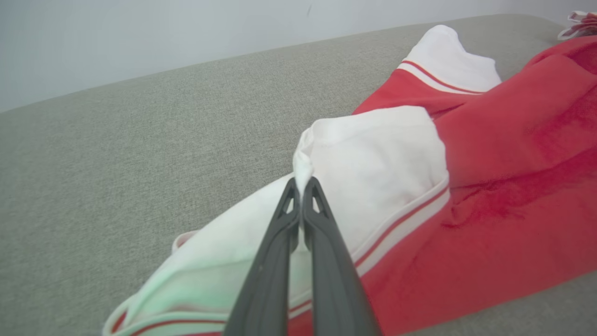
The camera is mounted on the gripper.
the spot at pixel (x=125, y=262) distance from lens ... 12.6 cm
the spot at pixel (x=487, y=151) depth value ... 12.7 cm
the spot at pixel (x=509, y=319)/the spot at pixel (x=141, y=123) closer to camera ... The spot at pixel (x=509, y=319)
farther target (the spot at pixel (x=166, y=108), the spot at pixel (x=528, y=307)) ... The spot at pixel (x=166, y=108)
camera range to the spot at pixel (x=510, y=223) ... 12.4 cm
